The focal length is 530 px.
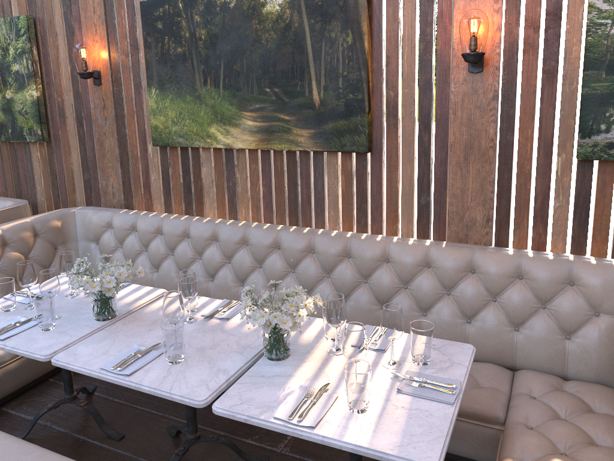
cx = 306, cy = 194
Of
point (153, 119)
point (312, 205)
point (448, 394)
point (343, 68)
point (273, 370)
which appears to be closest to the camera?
point (448, 394)

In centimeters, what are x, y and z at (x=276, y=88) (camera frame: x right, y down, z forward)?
(-19, -66, 330)

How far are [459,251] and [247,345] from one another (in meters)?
1.29

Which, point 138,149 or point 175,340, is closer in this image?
point 175,340

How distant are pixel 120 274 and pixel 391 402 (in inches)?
54.2

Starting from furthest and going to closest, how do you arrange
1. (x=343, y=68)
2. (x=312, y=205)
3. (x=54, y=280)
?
(x=312, y=205) → (x=343, y=68) → (x=54, y=280)

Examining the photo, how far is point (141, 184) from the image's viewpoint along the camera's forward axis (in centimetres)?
407

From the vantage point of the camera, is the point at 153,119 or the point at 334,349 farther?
the point at 153,119

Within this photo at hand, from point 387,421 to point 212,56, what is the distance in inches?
99.9

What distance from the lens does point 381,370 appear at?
205 centimetres

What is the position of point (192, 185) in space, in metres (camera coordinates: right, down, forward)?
(-0.83, -0.07, 3.86)

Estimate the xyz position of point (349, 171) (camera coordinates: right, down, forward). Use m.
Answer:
(0.26, -0.14, 3.28)

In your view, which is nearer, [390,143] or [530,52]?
[530,52]

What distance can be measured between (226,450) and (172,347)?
33.4 inches

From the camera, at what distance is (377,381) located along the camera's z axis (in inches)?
77.6

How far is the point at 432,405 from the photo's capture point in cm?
182

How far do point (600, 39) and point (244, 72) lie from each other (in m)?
1.99

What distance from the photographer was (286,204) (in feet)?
11.7

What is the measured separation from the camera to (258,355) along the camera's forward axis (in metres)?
2.20

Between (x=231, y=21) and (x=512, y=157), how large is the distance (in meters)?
1.88

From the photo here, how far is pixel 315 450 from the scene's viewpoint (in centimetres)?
260

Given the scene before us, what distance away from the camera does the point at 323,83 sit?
316cm

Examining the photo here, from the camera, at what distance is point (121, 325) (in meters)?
2.50
